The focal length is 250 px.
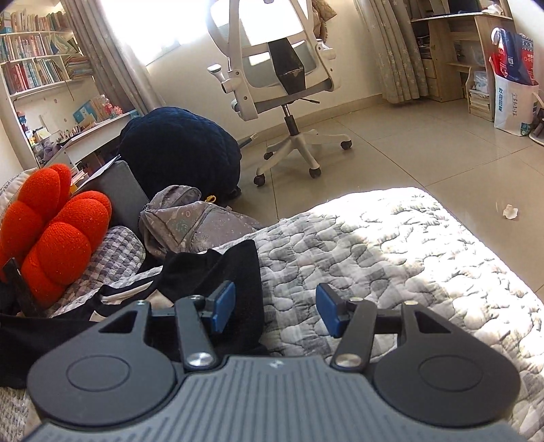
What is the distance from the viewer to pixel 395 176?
3.221ft

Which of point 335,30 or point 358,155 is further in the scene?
point 335,30

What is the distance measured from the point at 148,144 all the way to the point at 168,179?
187 millimetres

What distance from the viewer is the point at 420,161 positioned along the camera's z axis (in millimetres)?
997

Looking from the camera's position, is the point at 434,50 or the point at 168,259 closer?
the point at 168,259

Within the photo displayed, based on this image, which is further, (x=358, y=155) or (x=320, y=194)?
(x=358, y=155)

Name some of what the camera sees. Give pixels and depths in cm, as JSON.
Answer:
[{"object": "navy cushion", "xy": [180, 150], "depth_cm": 96.7}, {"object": "bare quilt", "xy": [390, 245], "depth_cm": 20.2}, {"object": "white office chair", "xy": [282, 85], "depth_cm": 96.3}, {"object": "grey backpack", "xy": [183, 218], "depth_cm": 71.4}]

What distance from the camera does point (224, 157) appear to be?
42.14 inches

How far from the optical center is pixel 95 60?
4.245ft

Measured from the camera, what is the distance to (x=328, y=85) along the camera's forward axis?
1.03 m

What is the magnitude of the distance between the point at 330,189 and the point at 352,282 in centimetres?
93.2

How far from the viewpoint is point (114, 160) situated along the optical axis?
0.64m

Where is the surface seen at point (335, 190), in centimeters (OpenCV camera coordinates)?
(26.2, -15.0, 106.2)

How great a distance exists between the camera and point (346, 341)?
0.06 metres

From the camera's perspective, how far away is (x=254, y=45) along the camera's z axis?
86.9 centimetres

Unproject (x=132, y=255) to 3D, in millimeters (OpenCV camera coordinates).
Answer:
(-370, 76, 582)

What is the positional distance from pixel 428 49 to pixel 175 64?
6.490 ft

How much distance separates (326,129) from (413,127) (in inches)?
25.34
